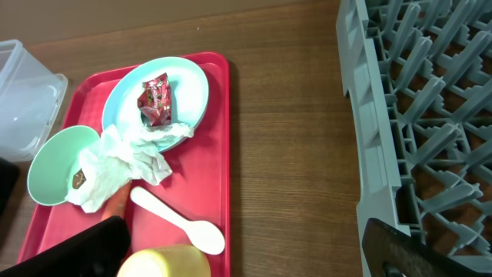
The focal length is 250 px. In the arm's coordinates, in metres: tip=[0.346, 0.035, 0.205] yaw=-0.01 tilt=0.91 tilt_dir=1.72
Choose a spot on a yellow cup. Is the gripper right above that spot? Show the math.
Yellow cup: at (177, 261)
Spot straight below the gripper: (280, 252)
Error right in the picture: about -0.096 m
Error up in the picture: about -0.011 m
Picture right, in the arm's axes = (cos(yaw), sin(yaw)) = (cos(-0.01), sin(-0.01)) = (1.000, -0.010)
Picture up, in the arm's axes = (-sin(yaw), cos(yaw)) = (0.010, 1.000)
Move = error right * picture right + error up * picture up = -0.096 * (1.000, -0.010) + (-0.011) * (0.010, 1.000) = (-0.096, -0.010) m
New position = tip + move = (0.346, 0.035) + (-0.096, -0.010) = (0.250, 0.025) m
Distance to move = sqrt((-0.096)^2 + (-0.010)^2) = 0.097 m
Lined up (within 0.02 m)? 0.097 >= 0.02, so no
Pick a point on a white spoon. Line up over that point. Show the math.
White spoon: at (204, 234)
Spot straight below the gripper: (280, 252)
Error right in the picture: about -0.089 m
Error up in the picture: about 0.019 m
Picture right, in the arm's axes = (cos(yaw), sin(yaw)) = (cos(-0.01), sin(-0.01)) = (1.000, -0.010)
Picture up, in the arm's axes = (-sin(yaw), cos(yaw)) = (0.010, 1.000)
Move = error right * picture right + error up * picture up = -0.089 * (1.000, -0.010) + 0.019 * (0.010, 1.000) = (-0.089, 0.020) m
New position = tip + move = (0.346, 0.035) + (-0.089, 0.020) = (0.257, 0.055) m
Distance to move = sqrt((-0.089)^2 + 0.020^2) = 0.091 m
Already lined up (within 0.02 m)? 0.091 >= 0.02, so no
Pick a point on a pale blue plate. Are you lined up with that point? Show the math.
Pale blue plate: at (188, 83)
Spot straight below the gripper: (280, 252)
Error right in the picture: about -0.136 m
Error up in the picture: about 0.253 m
Picture right, in the arm's axes = (cos(yaw), sin(yaw)) = (cos(-0.01), sin(-0.01)) = (1.000, -0.010)
Picture up, in the arm's axes = (-sin(yaw), cos(yaw)) = (0.010, 1.000)
Move = error right * picture right + error up * picture up = -0.136 * (1.000, -0.010) + 0.253 * (0.010, 1.000) = (-0.133, 0.254) m
New position = tip + move = (0.346, 0.035) + (-0.133, 0.254) = (0.213, 0.289) m
Distance to move = sqrt((-0.133)^2 + 0.254^2) = 0.287 m
Lined up (within 0.02 m)? 0.287 >= 0.02, so no
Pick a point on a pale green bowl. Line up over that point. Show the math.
Pale green bowl: at (55, 166)
Spot straight below the gripper: (280, 252)
Error right in the picture: about -0.335 m
Error up in the picture: about 0.117 m
Picture right, in the arm's axes = (cos(yaw), sin(yaw)) = (cos(-0.01), sin(-0.01)) = (1.000, -0.010)
Picture up, in the arm's axes = (-sin(yaw), cos(yaw)) = (0.010, 1.000)
Move = error right * picture right + error up * picture up = -0.335 * (1.000, -0.010) + 0.117 * (0.010, 1.000) = (-0.334, 0.120) m
New position = tip + move = (0.346, 0.035) + (-0.334, 0.120) = (0.012, 0.155) m
Distance to move = sqrt((-0.334)^2 + 0.120^2) = 0.355 m
Already lined up (within 0.02 m)? 0.355 >= 0.02, so no
